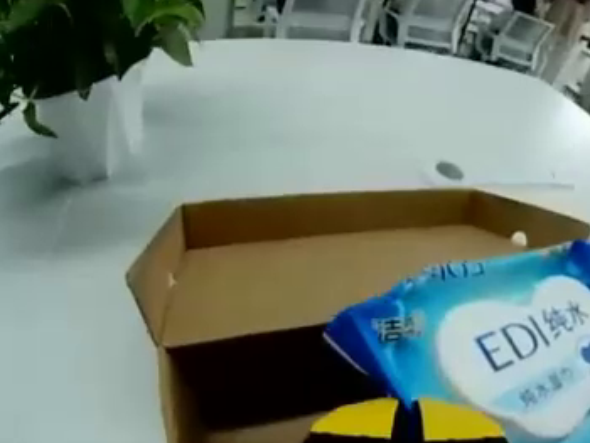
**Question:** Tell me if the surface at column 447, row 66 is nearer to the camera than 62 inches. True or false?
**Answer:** true

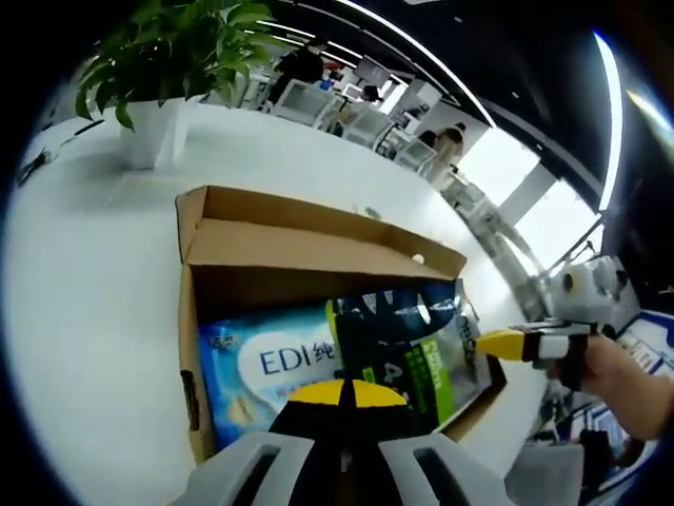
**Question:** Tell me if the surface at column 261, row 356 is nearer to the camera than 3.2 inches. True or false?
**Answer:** false

